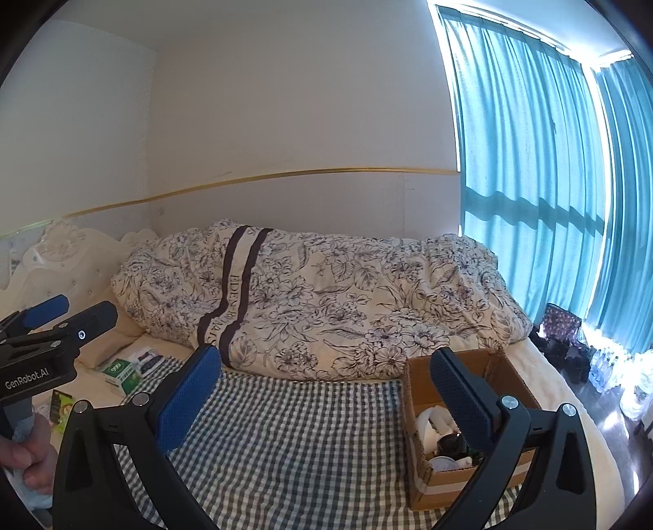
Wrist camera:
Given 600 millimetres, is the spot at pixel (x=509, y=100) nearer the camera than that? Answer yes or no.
no
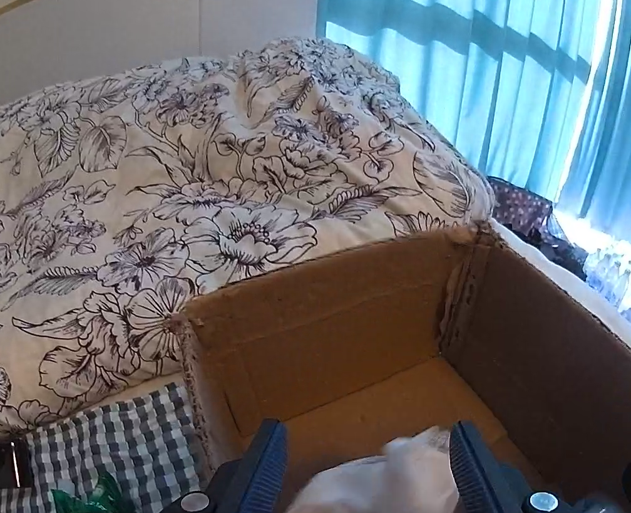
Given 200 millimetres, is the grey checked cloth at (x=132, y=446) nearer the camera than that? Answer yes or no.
no
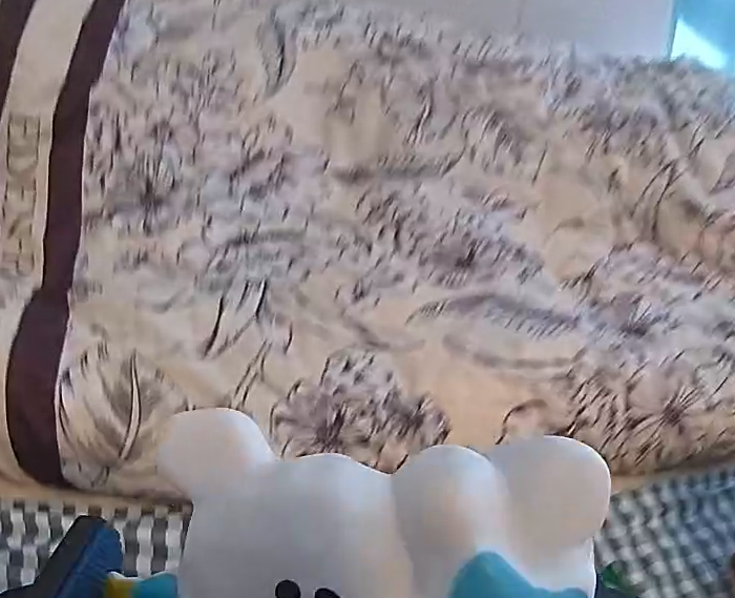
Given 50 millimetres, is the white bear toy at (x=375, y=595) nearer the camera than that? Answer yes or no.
no
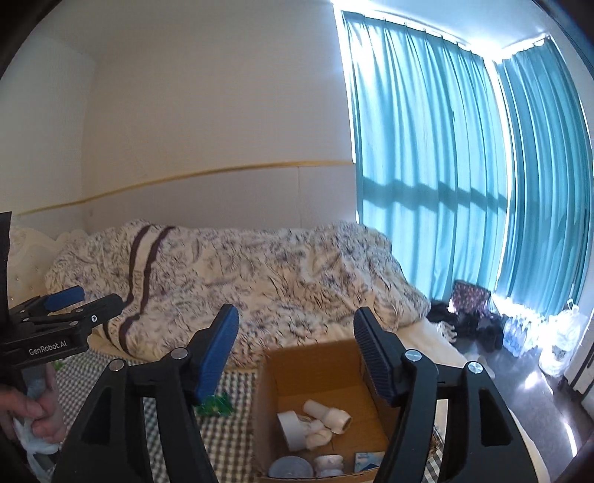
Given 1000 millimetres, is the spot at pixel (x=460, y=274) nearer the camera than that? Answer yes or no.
no
